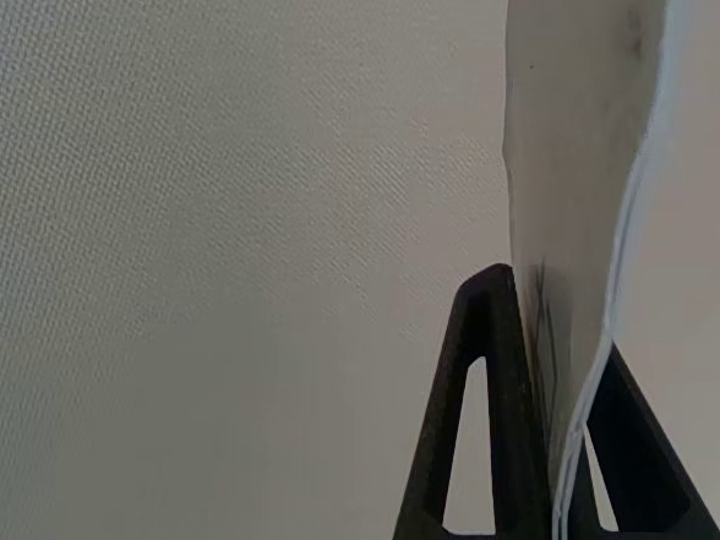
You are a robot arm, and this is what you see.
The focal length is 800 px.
Query: Estimate how far from the lens point (243, 174) is. [centimetres]
Result: 21.6
Query: How far off is point (447, 70) from whoever took this picture? [centimetres]
Result: 23.0
Query: For this image, determine the depth of point (102, 495). [centimetres]
Result: 23.7
